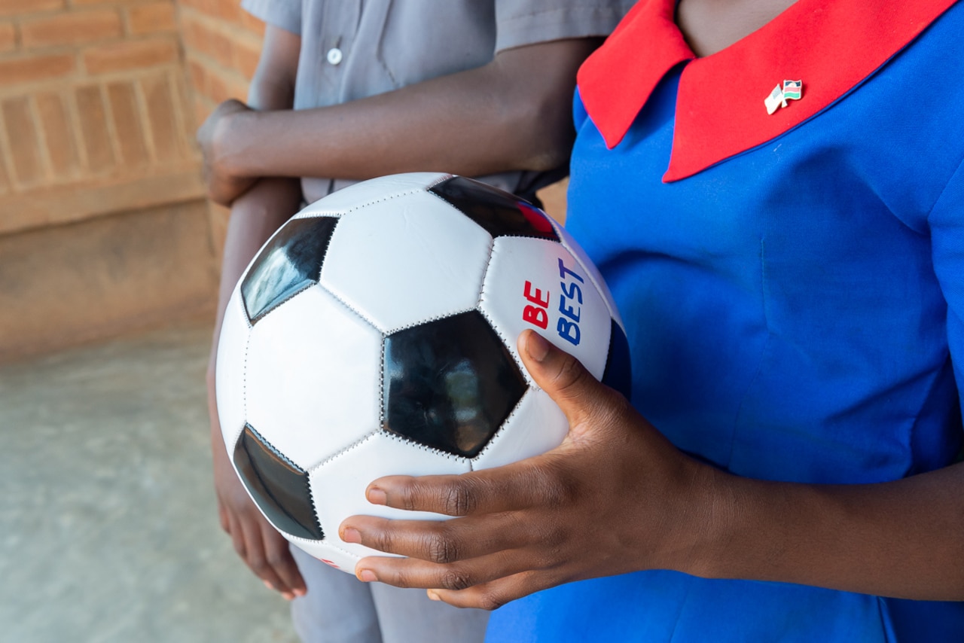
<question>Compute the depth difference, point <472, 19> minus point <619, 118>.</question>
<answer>Around 14.9 cm deeper.</answer>
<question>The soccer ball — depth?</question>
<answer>Approximately 65.4 cm.</answer>
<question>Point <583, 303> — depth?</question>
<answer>About 69.7 cm from the camera.</answer>
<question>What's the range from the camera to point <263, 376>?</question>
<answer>About 68.1 cm.</answer>
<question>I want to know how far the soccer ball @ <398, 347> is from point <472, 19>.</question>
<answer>The distance is about 35.5 cm.</answer>
